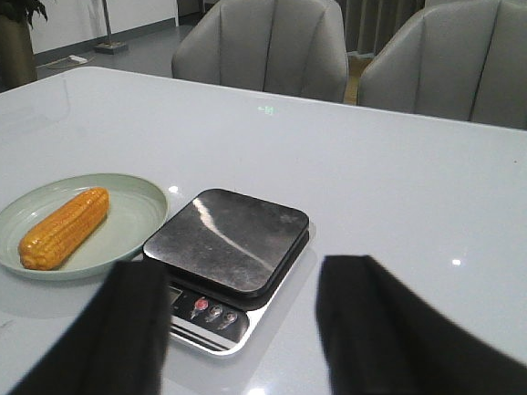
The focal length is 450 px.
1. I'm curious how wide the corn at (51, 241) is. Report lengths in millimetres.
About 44mm.
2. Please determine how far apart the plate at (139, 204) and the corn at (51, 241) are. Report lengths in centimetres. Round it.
About 13cm.
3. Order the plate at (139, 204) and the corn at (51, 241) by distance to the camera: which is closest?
The corn.
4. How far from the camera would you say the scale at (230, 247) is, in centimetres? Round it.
About 44cm.
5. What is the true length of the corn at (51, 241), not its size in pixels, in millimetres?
About 126mm.
